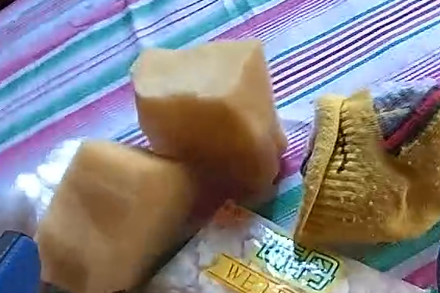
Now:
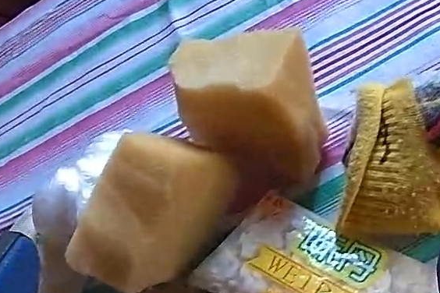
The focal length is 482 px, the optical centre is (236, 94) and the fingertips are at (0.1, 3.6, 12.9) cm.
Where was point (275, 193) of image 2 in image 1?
[233, 202]
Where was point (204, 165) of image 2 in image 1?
[164, 174]
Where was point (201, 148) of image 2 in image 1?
[162, 157]
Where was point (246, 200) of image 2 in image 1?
[205, 209]
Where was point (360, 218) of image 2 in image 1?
[317, 227]
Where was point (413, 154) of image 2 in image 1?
[371, 164]
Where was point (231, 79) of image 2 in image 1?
[192, 89]
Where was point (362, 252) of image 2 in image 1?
[320, 260]
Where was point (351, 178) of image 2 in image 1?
[308, 186]
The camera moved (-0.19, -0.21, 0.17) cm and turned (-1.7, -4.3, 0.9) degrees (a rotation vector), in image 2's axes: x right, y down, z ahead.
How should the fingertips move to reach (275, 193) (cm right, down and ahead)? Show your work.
Same point in image 1: (233, 202)
Lens distortion: small
With the camera's turn undone = (233, 202) rotated by (1.7, 4.3, -0.9) degrees = (271, 187)
Disparity in y = 187 − 193 = -6 px, too small to triangulate
Depth by eye ≈ 20.6 cm
Right of the camera = (x − centre x) × depth ÷ focal length = (275 − 236) × 20.6 ÷ 482 = 1.7 cm
Down from the camera = (y − centre y) × depth ÷ focal length = (193 − 94) × 20.6 ÷ 482 = 4.2 cm
From the fingertips = (right, down, depth) − fingertips = (1.7, 4.2, 20.6) − (0.1, 3.6, 12.9) = (1.6, 0.6, 7.7) cm
Between the fingers? no
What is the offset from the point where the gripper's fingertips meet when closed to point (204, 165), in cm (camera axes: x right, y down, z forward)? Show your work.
Same point in image 1: (164, 174)
Lens distortion: small
With the camera's turn undone = (164, 174) rotated by (1.7, 4.3, -0.9) degrees = (202, 160)
Disparity in y = 160 − 165 = -5 px, too small to triangulate
Depth by eye ≈ 18.9 cm
Right of the camera = (x − centre x) × depth ÷ focal length = (204 − 236) × 18.9 ÷ 482 = -1.3 cm
Down from the camera = (y − centre y) × depth ÷ focal length = (165 − 94) × 18.9 ÷ 482 = 2.8 cm
From the fingertips = (right, down, depth) − fingertips = (-1.3, 2.8, 18.9) − (0.1, 3.6, 12.9) = (-1.4, -0.8, 6.0) cm
Between the fingers? no
